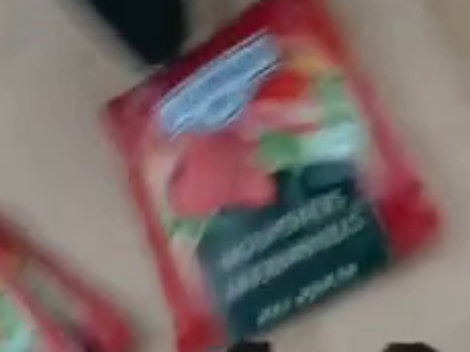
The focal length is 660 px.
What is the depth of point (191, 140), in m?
0.168
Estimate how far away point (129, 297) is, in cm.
17.1
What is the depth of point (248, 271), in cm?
15.4
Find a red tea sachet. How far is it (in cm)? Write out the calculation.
Location: (285, 205)
Edges: (145, 226), (376, 102)
Apparent span = √((376 − 145)² + (226 − 102)²) = 262 px
Actual span ≈ 6.6 cm
Distance = focal length × actual span ÷ apparent span = 660 × 6.6 ÷ 262 = 16.6 cm
